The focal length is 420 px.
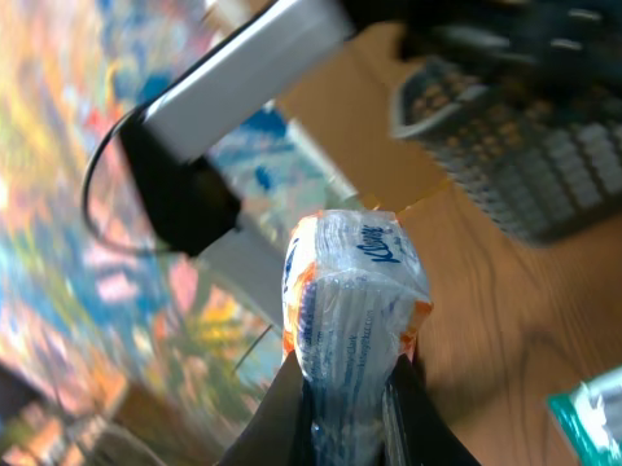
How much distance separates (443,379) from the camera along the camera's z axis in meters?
0.562

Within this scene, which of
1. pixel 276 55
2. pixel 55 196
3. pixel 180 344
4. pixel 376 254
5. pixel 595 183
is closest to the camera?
pixel 376 254

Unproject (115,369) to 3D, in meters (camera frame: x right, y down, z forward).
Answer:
(-0.678, 0.478, 1.516)

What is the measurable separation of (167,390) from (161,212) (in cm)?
135.6

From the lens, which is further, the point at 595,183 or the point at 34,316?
the point at 34,316

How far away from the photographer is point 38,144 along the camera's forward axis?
108.4cm

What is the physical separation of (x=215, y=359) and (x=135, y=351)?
11.04 inches

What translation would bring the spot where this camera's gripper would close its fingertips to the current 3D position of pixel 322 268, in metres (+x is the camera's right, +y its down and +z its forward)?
(-0.004, -0.028, -0.024)

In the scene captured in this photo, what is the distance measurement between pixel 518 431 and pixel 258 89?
43.9 centimetres

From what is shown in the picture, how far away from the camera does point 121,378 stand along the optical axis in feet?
5.056

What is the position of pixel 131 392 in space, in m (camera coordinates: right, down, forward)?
(-0.611, 0.548, 1.480)

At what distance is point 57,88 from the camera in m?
0.995

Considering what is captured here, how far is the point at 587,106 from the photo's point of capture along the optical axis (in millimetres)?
319

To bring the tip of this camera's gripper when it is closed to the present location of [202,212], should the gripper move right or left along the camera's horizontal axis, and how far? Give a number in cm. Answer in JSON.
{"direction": "left", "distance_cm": 10.0}

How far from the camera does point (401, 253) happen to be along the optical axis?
0.086 metres

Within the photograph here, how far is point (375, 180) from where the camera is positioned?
3.247 ft

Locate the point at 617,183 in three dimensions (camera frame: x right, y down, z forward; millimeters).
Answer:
(397, -65, 514)

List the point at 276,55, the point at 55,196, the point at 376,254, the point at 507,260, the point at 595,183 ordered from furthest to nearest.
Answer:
the point at 55,196, the point at 507,260, the point at 595,183, the point at 276,55, the point at 376,254

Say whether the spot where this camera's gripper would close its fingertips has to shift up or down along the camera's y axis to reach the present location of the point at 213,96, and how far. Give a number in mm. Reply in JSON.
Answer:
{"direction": "up", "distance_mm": 145}

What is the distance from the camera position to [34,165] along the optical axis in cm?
111.9

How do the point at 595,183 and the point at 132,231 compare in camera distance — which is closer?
the point at 595,183

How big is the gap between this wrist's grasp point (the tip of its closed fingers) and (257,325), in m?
1.251

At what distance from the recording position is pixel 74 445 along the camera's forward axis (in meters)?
1.347

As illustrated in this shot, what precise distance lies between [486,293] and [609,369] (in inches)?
8.52

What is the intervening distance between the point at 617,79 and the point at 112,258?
1.275 metres

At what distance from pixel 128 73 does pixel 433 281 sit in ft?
2.588

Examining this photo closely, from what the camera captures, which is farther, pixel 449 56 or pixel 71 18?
pixel 71 18
